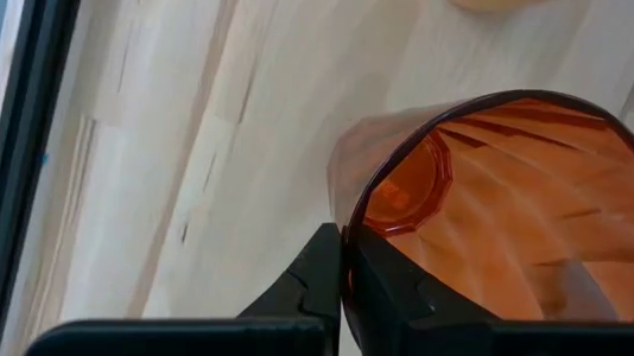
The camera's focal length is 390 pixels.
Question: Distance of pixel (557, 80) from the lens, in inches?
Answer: 8.4 inches

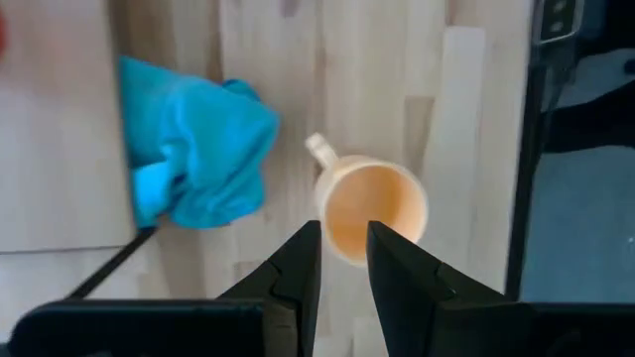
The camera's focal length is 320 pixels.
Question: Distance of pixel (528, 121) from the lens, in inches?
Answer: 14.0 inches

